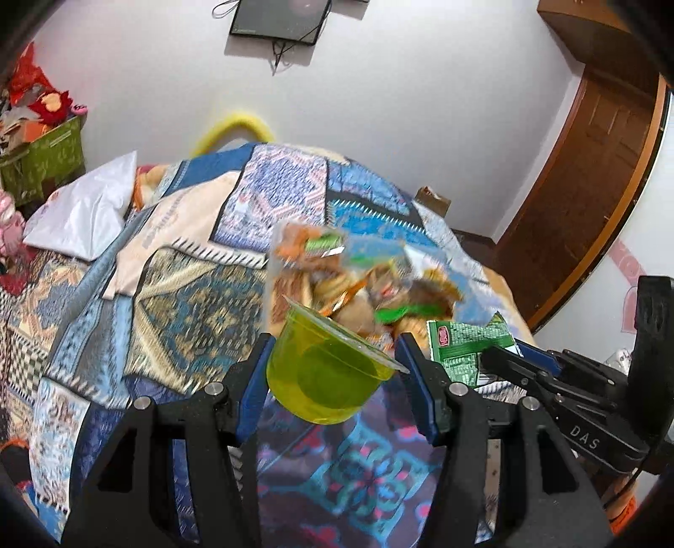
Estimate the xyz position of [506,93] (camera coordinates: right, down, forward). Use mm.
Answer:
(1092, -1153, 1102)

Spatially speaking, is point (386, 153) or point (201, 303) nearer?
point (201, 303)

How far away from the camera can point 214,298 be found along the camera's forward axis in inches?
11.09

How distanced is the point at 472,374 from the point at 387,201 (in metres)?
0.45

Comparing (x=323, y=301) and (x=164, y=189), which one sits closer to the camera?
(x=323, y=301)

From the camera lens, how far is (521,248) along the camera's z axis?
68.02 inches

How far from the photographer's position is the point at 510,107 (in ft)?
3.86

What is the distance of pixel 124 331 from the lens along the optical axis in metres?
0.21

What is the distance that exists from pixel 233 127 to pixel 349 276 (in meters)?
1.20

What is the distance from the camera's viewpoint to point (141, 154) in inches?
38.81

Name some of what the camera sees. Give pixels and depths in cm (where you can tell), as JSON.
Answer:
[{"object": "wooden door", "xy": [590, 190]}, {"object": "patchwork quilt", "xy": [190, 261], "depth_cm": 30.1}, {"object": "white bag", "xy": [84, 207]}, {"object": "green jelly cup", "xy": [322, 371], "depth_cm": 9.7}]

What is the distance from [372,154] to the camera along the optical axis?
1.34m

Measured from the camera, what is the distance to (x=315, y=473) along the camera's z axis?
0.16m

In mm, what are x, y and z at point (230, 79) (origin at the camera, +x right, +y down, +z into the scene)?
(-502, -901, 885)

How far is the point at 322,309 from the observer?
221mm

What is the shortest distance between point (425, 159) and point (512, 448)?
1.63 metres

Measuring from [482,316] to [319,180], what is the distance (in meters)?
0.38
